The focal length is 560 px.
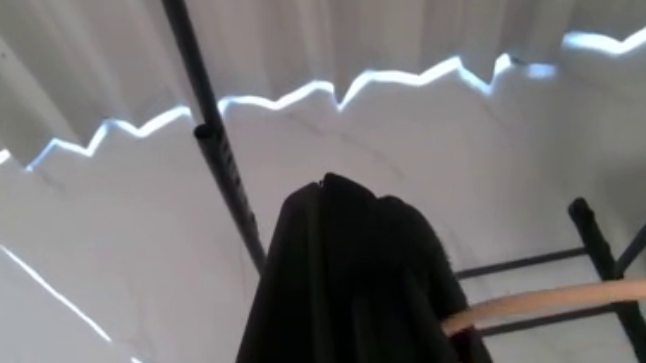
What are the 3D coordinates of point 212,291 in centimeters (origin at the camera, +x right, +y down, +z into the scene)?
(-27.4, 27.3, 135.6)

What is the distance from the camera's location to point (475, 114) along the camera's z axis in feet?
5.22

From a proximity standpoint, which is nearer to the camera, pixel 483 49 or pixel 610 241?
pixel 610 241

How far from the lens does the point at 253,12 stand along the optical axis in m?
1.42

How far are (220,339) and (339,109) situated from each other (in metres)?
0.74

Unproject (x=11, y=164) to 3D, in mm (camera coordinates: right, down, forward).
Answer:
(-942, -53, 1620)

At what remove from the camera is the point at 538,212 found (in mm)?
1403

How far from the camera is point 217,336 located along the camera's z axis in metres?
1.29

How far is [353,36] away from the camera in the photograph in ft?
5.07

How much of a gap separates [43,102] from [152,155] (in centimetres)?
32.4

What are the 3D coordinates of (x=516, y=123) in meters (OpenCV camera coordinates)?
(0.517, -0.155, 1.561)

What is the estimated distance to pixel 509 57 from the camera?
5.438ft

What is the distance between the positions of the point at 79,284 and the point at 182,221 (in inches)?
12.28

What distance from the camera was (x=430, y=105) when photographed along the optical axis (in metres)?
1.62

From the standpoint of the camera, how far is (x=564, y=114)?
1.56 m

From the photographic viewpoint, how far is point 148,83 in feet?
5.08

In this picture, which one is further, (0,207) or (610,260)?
(0,207)

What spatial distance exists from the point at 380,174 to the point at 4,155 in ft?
3.68

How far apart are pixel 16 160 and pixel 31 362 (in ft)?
2.12

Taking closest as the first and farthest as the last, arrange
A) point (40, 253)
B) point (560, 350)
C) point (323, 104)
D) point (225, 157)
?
point (225, 157)
point (560, 350)
point (40, 253)
point (323, 104)

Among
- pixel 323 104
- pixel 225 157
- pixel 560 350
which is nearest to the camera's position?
pixel 225 157

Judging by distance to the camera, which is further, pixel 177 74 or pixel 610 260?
pixel 177 74

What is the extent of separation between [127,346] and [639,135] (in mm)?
1390
